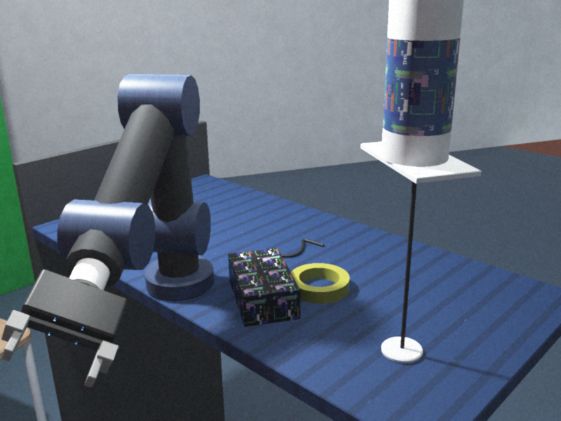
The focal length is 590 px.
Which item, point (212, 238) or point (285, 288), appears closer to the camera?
point (285, 288)

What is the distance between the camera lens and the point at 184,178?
1.004 m

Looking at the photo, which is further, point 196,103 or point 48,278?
point 196,103

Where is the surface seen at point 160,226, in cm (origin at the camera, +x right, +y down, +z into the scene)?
(-21.1, 2.8, 102.4)

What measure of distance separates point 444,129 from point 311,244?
0.584 meters

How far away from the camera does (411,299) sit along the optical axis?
105.0cm

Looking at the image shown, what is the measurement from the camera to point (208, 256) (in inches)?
48.28

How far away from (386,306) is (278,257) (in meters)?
0.214

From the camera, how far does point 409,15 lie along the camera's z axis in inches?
26.97

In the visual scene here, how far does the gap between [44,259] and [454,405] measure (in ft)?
3.418

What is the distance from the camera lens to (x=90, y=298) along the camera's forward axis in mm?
738

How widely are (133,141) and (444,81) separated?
0.460 meters

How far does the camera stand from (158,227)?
102.5 centimetres

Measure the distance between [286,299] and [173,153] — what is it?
30.7 cm

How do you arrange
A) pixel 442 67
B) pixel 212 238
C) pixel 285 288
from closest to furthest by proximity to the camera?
pixel 442 67
pixel 285 288
pixel 212 238

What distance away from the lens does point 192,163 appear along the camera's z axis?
1693 millimetres

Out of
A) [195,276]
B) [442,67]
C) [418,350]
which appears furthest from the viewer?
[195,276]

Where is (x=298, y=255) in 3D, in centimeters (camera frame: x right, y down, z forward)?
(3.7, 9.3, 122.1)

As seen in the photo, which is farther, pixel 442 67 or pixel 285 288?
pixel 285 288

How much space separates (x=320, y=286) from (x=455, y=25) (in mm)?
562

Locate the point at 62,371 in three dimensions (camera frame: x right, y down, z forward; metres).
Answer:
(-0.575, 0.425, 1.546)

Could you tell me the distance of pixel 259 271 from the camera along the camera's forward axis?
103.7cm

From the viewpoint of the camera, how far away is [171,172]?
98.4 centimetres
